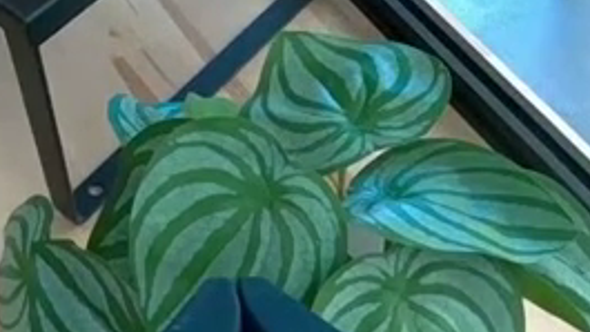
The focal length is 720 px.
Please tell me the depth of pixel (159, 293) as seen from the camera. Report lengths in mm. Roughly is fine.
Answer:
Roughly 188 mm
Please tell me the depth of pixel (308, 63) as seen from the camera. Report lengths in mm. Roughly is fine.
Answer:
Roughly 222 mm
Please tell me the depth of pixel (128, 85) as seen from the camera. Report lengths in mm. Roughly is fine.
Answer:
Roughly 375 mm
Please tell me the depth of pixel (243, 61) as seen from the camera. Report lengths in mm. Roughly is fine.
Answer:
Roughly 394 mm
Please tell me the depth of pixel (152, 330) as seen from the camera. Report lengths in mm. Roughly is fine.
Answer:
Roughly 191 mm
